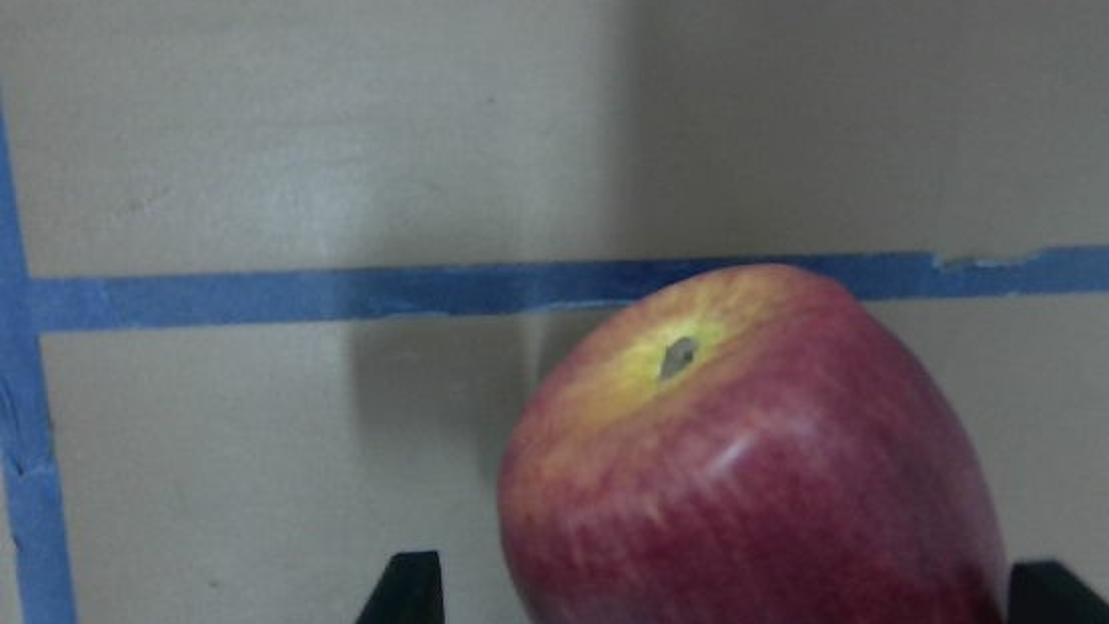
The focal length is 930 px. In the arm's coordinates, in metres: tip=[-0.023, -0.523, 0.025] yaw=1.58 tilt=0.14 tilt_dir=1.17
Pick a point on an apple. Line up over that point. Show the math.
Apple: at (751, 526)
Spot straight below the gripper: (719, 568)
Error right in the picture ≈ -0.002 m
Error up in the picture ≈ 0.023 m
Picture right, in the arm's axes = (cos(yaw), sin(yaw)) = (cos(1.58), sin(1.58)) = (-0.009, 1.000)
Picture up, in the arm's axes = (-sin(yaw), cos(yaw)) = (-1.000, -0.009)
Move = error right × picture right + error up × picture up = -0.002 × (-0.009, 1.000) + 0.023 × (-1.000, -0.009) = (-0.023, -0.002) m
Target = tip + move = (-0.023, -0.523) + (-0.023, -0.002) = (-0.046, -0.525) m
Length of the move = √((-0.023)² + (-0.002)²) = 0.023 m
Lined up to begin with (within 0.02 m)? 0.023 ≥ 0.02, so no
